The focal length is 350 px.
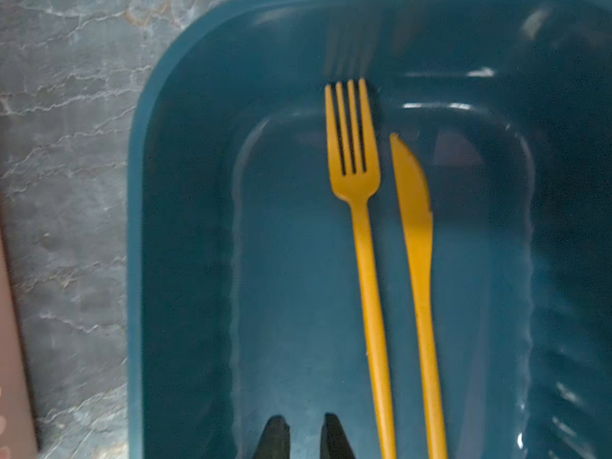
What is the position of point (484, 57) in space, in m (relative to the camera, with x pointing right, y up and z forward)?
(0.067, 0.060, 0.134)

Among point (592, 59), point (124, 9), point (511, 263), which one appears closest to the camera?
point (592, 59)

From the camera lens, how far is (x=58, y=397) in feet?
0.624

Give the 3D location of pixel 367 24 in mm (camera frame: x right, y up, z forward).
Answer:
(21, 65, 121)

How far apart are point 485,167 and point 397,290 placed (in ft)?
0.212

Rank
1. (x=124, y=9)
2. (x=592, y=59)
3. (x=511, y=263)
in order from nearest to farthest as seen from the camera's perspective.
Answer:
1. (x=592, y=59)
2. (x=511, y=263)
3. (x=124, y=9)

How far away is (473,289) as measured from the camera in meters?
0.160

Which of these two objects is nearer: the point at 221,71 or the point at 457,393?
the point at 221,71

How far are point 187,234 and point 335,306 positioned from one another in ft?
0.246

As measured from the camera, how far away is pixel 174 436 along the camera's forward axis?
0.132m

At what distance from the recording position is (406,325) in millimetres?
164

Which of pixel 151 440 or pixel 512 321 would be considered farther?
pixel 512 321

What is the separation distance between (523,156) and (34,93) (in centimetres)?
24.7

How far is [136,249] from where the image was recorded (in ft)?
0.375

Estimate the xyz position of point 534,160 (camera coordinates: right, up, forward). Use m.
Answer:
(0.098, 0.028, 0.153)

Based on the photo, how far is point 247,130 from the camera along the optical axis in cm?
16.7

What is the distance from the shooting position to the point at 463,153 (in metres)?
0.158

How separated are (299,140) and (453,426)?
0.144 meters

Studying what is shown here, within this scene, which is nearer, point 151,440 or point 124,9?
point 151,440

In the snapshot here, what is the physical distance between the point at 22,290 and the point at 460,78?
24.2 centimetres

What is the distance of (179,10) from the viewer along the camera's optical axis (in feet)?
0.592

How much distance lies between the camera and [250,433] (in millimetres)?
173

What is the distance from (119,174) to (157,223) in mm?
83
